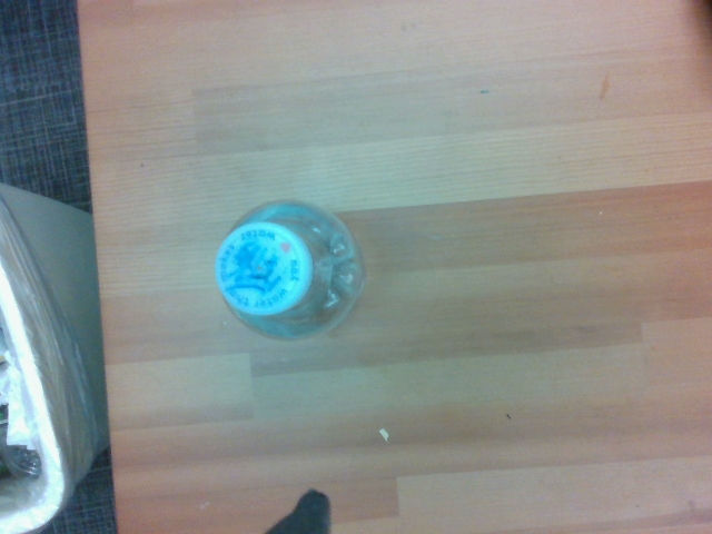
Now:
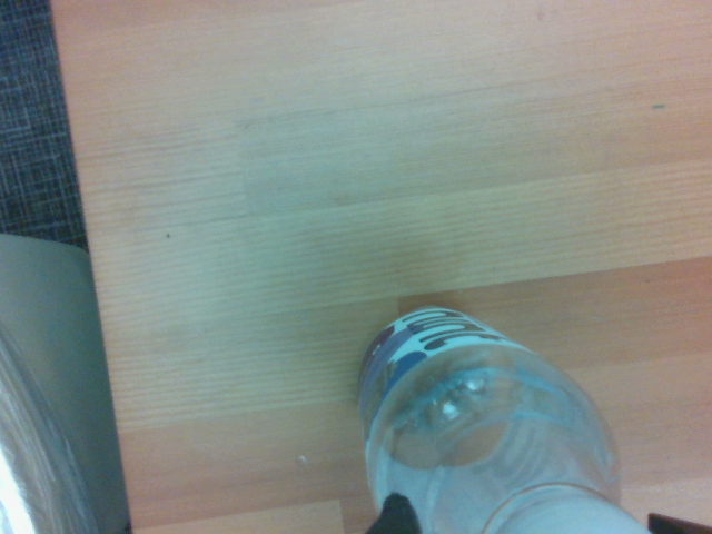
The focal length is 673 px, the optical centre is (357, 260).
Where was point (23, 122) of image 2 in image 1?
[71, 119]
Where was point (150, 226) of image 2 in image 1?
[131, 158]
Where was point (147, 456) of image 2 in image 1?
[119, 314]
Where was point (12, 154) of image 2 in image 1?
[60, 143]
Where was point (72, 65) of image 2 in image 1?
[87, 49]
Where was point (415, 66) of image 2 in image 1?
[316, 58]
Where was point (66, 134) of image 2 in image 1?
hidden
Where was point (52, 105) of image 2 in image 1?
hidden
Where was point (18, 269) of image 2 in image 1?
[53, 221]
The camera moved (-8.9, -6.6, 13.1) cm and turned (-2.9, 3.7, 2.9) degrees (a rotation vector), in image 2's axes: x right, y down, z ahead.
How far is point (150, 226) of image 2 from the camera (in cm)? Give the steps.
In image 1: (131, 158)
Lens distortion: small
With the camera's turn undone = (131, 158) rotated by (2.9, -3.7, -2.9) degrees = (73, 133)
Disparity in y = 133 - 226 = -93 px
Pixels from centre = 133 - 260 = -127 px
Depth = (focal length * move down - pixels from centre * move ahead) / disparity = (673 * (-6.6) - (-127) * 13.1) / (-93) = (-4441.8 - (-1663.7)) / (-93) = -2778.1 / (-93) = 29.9 cm
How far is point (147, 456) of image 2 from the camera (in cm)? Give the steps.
In image 1: (119, 314)
Lens distortion: small
With the camera's turn undone = (119, 314) rotated by (2.9, -3.7, -2.9) degrees = (72, 294)
Disparity in y = 294 - 456 = -162 px
Pixels from centre = 294 - 260 = 34 px
Depth = (focal length * move down - pixels from centre * move ahead) / disparity = (673 * (-6.6) - 34 * 13.1) / (-162) = (-4441.8 - 445.4) / (-162) = -4887.2 / (-162) = 30.2 cm
